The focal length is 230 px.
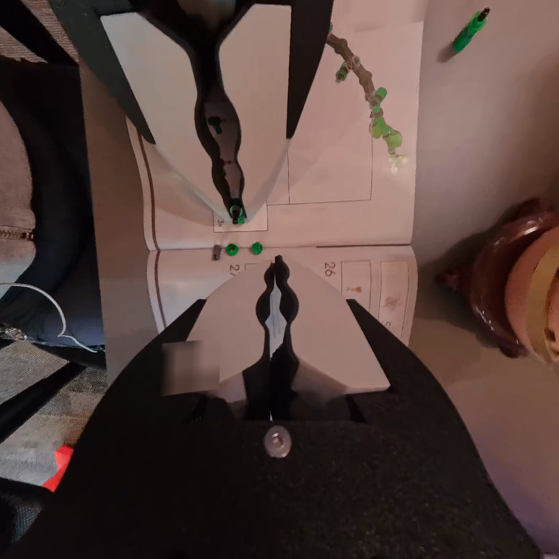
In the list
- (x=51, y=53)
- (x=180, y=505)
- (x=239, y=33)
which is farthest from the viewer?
(x=51, y=53)

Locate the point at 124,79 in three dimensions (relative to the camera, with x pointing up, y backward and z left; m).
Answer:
(0.077, -0.090, 0.060)

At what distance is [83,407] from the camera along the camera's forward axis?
3.348ft

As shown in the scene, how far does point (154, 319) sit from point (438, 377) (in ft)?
0.678

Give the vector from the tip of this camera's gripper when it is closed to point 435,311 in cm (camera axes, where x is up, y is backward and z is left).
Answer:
(-3.2, -1.3, -10.6)

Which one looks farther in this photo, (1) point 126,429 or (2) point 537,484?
(2) point 537,484

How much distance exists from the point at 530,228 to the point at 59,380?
2.155 feet

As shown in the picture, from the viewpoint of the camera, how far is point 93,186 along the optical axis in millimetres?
161

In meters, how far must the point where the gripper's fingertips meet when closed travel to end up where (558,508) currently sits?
0.272

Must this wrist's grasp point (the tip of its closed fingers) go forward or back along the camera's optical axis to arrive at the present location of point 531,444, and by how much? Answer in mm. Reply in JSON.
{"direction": "forward", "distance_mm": 22}

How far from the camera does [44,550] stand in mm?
39

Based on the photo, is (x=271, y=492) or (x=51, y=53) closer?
(x=271, y=492)

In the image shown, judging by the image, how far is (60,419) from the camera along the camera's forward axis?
1.041 metres

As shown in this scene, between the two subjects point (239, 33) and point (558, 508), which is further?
point (558, 508)

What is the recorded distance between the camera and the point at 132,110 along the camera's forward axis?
9.8cm

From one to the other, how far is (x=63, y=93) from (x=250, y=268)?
1.190 ft

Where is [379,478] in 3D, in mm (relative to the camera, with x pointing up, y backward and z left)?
(-37, -44, -19)

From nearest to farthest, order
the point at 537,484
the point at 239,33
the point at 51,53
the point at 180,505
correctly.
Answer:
the point at 180,505 → the point at 239,33 → the point at 537,484 → the point at 51,53

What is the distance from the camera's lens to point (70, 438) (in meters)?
1.053

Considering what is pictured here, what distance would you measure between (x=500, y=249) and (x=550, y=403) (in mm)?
126

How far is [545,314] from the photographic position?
0.092m

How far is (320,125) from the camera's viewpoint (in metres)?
0.144

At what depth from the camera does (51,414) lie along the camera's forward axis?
1.042 metres

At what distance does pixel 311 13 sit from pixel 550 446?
28.7 cm

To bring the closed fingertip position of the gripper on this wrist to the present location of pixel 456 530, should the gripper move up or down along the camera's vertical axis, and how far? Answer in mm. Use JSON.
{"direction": "down", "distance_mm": 52}

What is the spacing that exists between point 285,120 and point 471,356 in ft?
0.607

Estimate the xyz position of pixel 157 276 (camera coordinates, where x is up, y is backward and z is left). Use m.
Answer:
(0.002, -0.167, 0.087)
